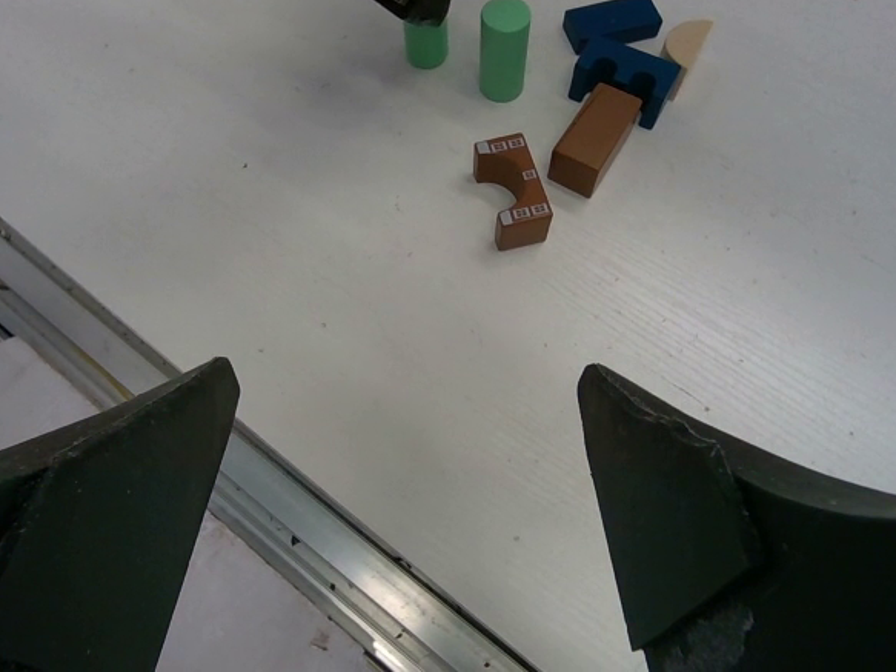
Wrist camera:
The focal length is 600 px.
(1) Which lateral direction in the image, right or left, should the brown block located at (503, 160) be shifted to align with the gripper?
Solution: Left
(2) Do the gripper's fingertips sit more than 60 centimeters away from the blue brick located at (630, 19), measured in a straight line? Reply YES or NO.
Solution: NO
(3) Moving the brown block located at (503, 160) toward the green cylinder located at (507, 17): up or down, as seen in the picture?
Solution: Up
(4) I need the green cylinder lined up with the gripper without moving the gripper. Should I move it left or right, as it appears in the image?
Solution: Left
(5) do the fingertips overshoot the green cylinder when the gripper goes 60 centimeters forward? Reply YES or NO.
Solution: YES
